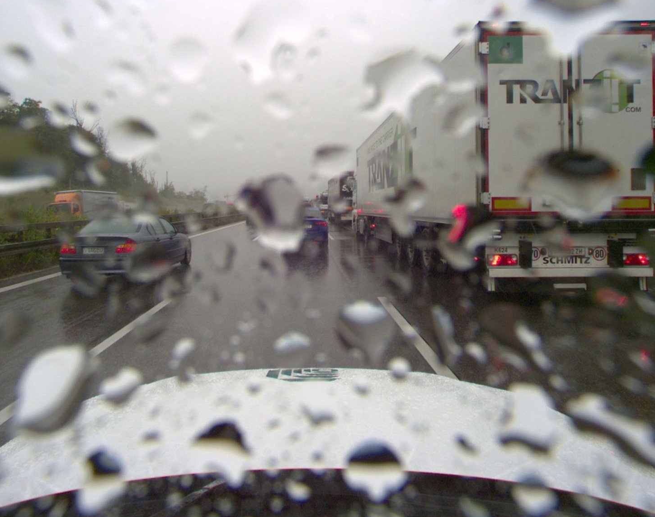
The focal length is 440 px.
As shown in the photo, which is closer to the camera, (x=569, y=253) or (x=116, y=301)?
(x=569, y=253)

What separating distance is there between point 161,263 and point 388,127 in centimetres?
711

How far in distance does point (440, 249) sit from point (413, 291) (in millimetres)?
766

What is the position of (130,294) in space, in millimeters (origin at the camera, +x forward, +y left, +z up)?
(7729, 3533, -613)

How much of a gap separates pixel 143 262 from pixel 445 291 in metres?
5.34

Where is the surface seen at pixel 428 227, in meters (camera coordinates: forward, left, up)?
(6.38, -1.42, 0.45)

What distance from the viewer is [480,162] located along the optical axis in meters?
5.92

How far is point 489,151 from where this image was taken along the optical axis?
6.09 meters

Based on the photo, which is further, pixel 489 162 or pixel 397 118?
pixel 397 118

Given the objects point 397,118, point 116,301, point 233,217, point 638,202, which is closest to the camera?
point 638,202

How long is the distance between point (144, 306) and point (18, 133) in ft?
20.3

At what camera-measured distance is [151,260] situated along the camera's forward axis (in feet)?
27.9

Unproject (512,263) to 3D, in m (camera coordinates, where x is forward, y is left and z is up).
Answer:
(6.39, -2.57, -0.04)

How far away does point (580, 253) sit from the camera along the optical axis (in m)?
6.46

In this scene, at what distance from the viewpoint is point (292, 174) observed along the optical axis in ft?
48.6

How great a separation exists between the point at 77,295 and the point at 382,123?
9.40 metres

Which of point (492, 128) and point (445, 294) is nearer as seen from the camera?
point (492, 128)

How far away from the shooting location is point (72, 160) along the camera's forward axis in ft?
35.1

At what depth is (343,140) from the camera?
99.4 feet

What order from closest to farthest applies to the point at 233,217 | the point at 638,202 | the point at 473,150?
1. the point at 473,150
2. the point at 638,202
3. the point at 233,217

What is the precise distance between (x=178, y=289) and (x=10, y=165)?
242 inches

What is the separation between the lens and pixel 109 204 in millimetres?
7519

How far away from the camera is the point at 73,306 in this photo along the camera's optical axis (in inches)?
293
